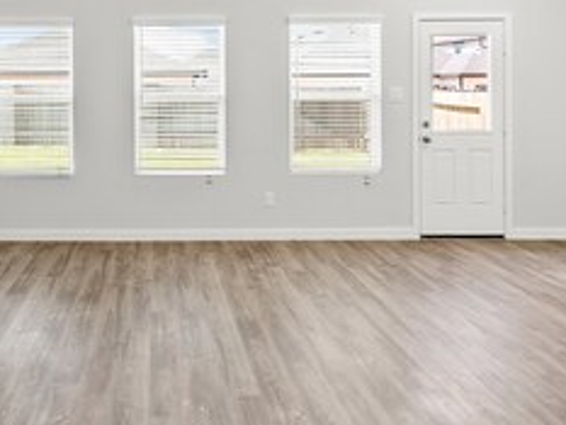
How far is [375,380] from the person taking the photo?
330 cm

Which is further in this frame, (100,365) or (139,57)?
(139,57)

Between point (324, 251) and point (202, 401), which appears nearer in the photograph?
point (202, 401)

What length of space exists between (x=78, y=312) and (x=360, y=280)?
2124 mm

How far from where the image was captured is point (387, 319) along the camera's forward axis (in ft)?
13.7

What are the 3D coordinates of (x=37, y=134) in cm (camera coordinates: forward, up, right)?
(565, 73, -236)

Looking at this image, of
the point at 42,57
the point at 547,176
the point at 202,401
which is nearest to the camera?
the point at 202,401

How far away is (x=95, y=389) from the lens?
294cm

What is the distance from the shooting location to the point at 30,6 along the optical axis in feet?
17.8

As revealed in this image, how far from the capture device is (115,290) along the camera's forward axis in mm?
4412

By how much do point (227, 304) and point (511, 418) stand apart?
1807mm

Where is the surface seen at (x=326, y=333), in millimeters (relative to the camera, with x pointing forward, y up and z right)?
(3874, -671, 202)

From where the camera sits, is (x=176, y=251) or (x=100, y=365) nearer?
(x=100, y=365)

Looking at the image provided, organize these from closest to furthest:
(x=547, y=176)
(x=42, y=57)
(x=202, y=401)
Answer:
(x=202, y=401) < (x=42, y=57) < (x=547, y=176)

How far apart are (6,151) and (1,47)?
1.01 meters

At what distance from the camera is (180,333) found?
3.69 m

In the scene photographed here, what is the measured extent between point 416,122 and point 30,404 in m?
4.63

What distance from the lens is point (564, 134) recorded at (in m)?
6.61

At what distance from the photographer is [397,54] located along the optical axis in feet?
20.4

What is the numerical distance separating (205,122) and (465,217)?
2.64 m

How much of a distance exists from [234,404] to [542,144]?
475cm

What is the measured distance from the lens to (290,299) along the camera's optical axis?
4.45m

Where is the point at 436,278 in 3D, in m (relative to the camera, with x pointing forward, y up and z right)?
(5.18, -0.45, 1.07)
